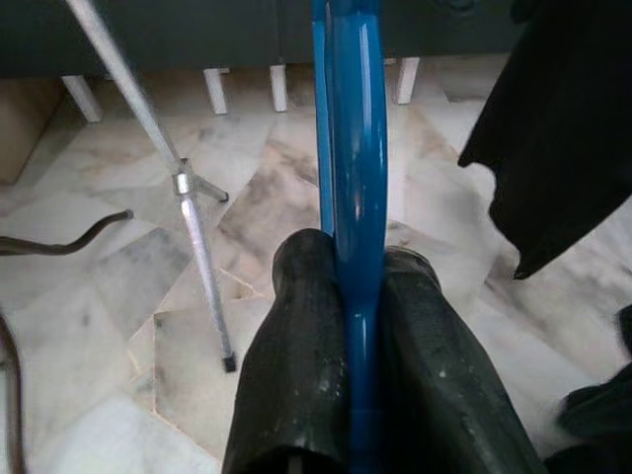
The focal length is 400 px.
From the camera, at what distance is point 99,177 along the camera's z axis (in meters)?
1.09

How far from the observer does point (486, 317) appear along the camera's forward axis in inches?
33.43

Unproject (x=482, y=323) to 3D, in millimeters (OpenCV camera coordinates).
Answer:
(343, 179, 842)

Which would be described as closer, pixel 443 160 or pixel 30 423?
pixel 30 423

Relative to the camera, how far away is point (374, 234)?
0.07m

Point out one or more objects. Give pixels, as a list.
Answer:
- blue hanger (348, 148)

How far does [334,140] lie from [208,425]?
30.00 inches

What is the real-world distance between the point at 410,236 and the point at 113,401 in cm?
71.5

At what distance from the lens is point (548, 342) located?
32.28 inches

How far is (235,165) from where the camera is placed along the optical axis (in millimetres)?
1114

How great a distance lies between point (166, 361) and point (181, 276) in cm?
19.7

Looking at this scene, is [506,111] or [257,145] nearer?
[506,111]

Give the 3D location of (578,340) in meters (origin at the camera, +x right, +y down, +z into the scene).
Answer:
(0.535, 0.210, 0.823)

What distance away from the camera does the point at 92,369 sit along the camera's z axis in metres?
0.77

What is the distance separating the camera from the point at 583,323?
2.770 ft

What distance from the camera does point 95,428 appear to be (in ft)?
2.34

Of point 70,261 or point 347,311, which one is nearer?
point 347,311

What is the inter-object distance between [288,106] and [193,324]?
30.17 inches
